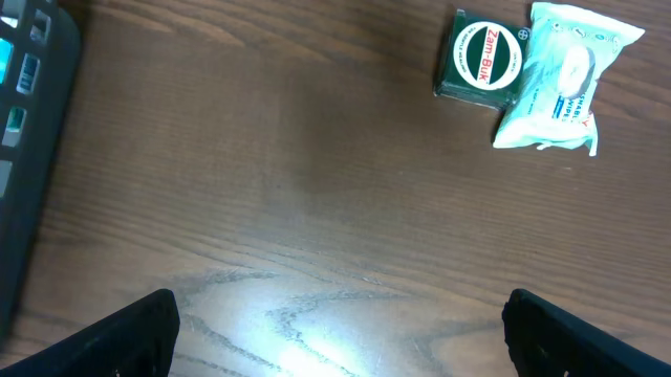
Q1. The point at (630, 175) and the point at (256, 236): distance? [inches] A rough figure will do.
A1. about 13 inches

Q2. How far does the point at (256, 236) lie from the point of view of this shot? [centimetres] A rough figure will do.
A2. about 28 centimetres

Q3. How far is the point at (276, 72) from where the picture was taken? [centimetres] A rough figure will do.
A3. about 29 centimetres

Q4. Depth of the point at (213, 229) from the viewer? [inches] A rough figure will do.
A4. about 11 inches

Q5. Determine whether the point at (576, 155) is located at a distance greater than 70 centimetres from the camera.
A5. no

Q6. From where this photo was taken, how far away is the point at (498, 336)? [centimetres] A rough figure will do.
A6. about 28 centimetres

